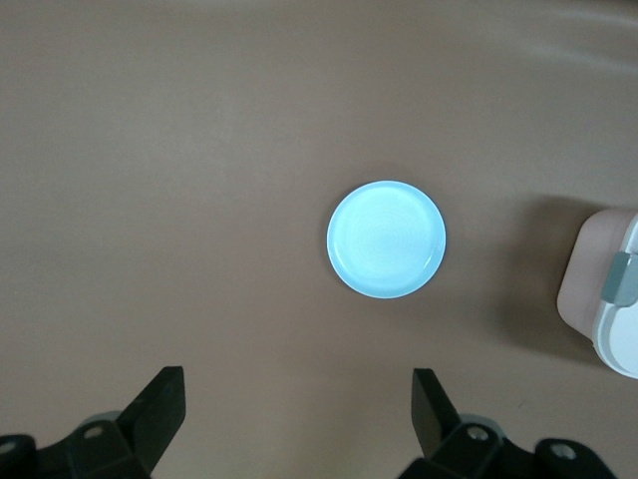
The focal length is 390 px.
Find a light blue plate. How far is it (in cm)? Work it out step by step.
Position in the image: (386, 230)
Opposite edges: (327, 239), (445, 239)
Apparent span = 445 − 327 = 118 px
Physical span ≈ 18.5 cm
Distance from the camera = focal length × physical span / apparent span = 390 × 18.5 / 118 = 61.1 cm
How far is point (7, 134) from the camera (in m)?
0.616
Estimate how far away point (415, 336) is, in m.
0.647
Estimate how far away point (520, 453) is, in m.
0.105
